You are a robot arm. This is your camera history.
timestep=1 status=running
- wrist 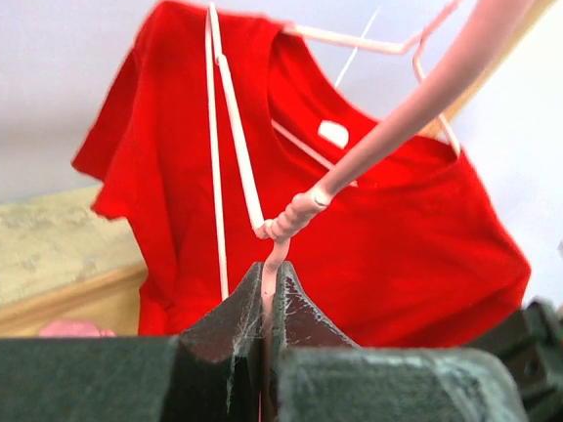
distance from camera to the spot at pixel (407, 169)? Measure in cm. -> From where the picture was taken, the spot at pixel (407, 169) is about 31.1 cm away.
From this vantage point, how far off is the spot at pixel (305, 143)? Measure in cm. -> Relative to the camera, the spot at pixel (305, 143) sits at a depth of 33.3 cm.
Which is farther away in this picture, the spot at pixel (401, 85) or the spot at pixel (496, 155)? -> Of the spot at pixel (401, 85) and the spot at pixel (496, 155), the one with the larger depth is the spot at pixel (401, 85).
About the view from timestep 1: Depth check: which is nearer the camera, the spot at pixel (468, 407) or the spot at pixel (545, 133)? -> Looking at the spot at pixel (468, 407) and the spot at pixel (545, 133), the camera sits closer to the spot at pixel (468, 407).
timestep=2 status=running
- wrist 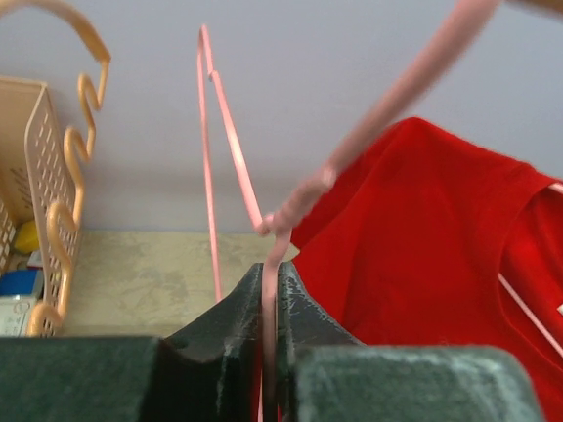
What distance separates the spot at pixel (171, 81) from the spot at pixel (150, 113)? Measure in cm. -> The segment joining the spot at pixel (171, 81) and the spot at pixel (150, 113) has a length of 5.5 cm.
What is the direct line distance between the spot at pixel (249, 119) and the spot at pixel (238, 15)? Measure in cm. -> distance from the spot at pixel (249, 119) to the spot at pixel (238, 15) is roughly 13.6 cm
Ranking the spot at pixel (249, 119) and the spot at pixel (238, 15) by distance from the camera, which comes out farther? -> Seen from the camera, of the spot at pixel (249, 119) and the spot at pixel (238, 15) the further one is the spot at pixel (249, 119).
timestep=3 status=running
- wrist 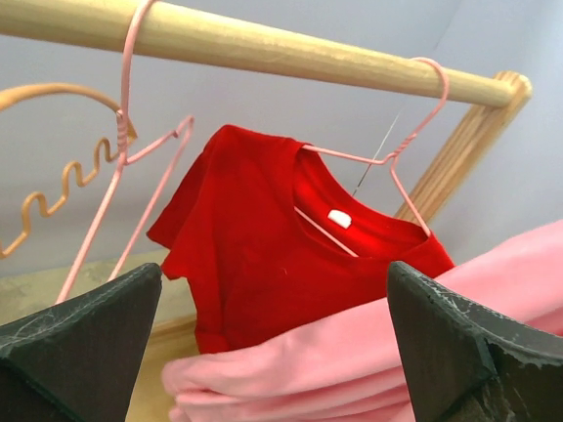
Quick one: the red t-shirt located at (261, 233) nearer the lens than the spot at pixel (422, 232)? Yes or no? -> no
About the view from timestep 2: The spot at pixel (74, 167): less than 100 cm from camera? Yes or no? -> yes
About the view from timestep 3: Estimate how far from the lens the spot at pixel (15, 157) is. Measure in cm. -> The distance from the camera to the spot at pixel (15, 157) is 54.2 cm.
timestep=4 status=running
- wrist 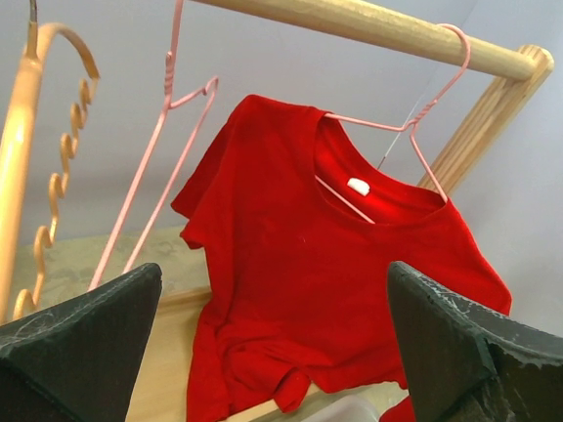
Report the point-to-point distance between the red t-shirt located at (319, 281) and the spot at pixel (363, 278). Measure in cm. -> The estimated distance from the spot at pixel (363, 278) to the red t-shirt located at (319, 281) is 7.4 cm.
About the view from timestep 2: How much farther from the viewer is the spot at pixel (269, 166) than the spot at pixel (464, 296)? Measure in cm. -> The additional distance from the camera to the spot at pixel (269, 166), beyond the spot at pixel (464, 296), is 26.3 cm.
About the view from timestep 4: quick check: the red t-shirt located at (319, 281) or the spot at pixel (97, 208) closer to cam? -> Of the red t-shirt located at (319, 281) and the spot at pixel (97, 208), the camera is closer to the red t-shirt located at (319, 281).
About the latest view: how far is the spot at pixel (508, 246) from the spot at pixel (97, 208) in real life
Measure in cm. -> The segment joining the spot at pixel (97, 208) and the spot at pixel (508, 246) has a length of 82.2 cm.
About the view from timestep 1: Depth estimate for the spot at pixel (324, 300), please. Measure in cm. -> In camera coordinates, the spot at pixel (324, 300) has a depth of 44.3 cm.
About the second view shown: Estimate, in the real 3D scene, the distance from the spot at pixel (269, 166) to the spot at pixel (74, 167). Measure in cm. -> The vector from the spot at pixel (269, 166) to the spot at pixel (74, 167) has a length of 25.9 cm.
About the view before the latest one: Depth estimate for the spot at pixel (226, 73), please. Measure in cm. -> Looking through the camera, the spot at pixel (226, 73) is about 61.8 cm away.
